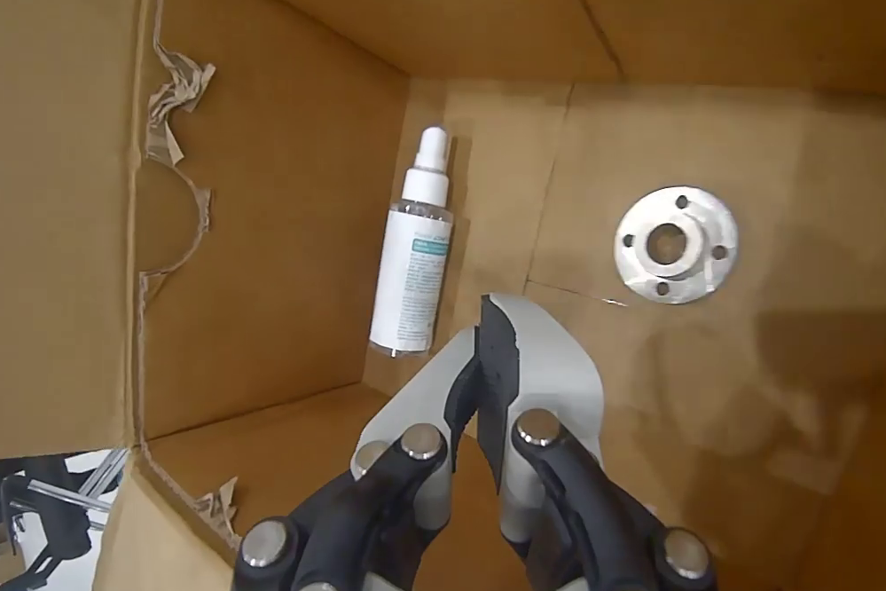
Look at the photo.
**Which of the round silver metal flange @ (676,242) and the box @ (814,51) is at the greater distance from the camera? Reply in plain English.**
The round silver metal flange is further away.

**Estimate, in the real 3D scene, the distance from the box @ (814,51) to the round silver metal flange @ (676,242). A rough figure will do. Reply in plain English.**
I'd say 9 cm.

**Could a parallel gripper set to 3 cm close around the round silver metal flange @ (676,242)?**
No

